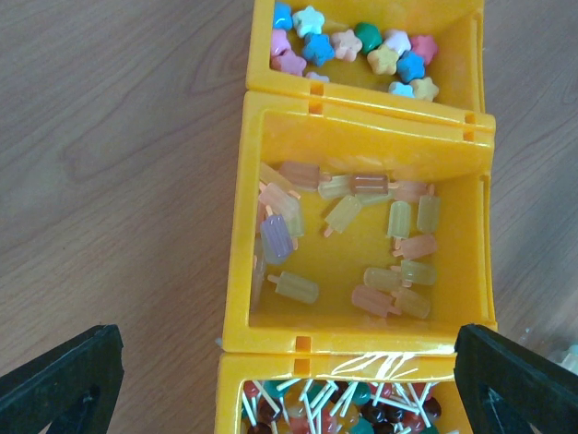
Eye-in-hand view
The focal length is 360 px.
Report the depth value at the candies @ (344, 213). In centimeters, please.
Approximately 25.1 cm
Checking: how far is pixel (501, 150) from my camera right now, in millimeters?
Approximately 304 mm
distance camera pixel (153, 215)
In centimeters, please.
Approximately 22.5 cm
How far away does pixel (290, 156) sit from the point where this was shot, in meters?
Approximately 0.232 m
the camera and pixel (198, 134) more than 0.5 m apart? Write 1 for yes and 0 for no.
0
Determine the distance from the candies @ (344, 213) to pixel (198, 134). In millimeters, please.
Approximately 112 mm
